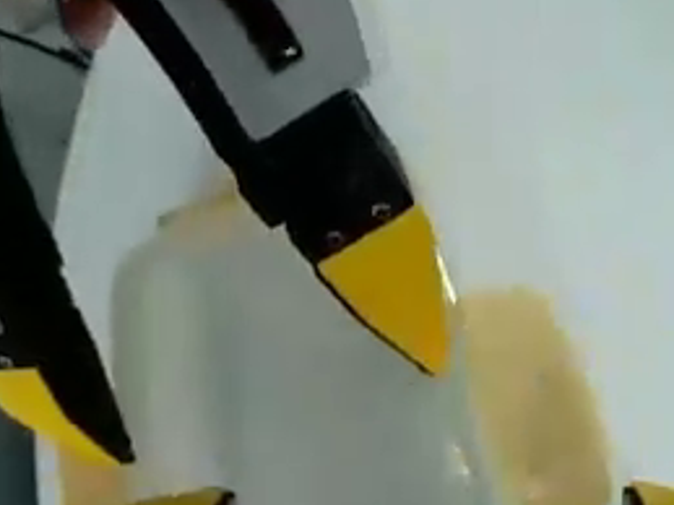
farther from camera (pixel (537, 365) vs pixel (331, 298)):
pixel (331, 298)
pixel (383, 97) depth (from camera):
0.269 meters
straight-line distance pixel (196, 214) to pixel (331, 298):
0.089 meters
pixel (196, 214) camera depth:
0.272 meters
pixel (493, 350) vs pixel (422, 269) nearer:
pixel (422, 269)
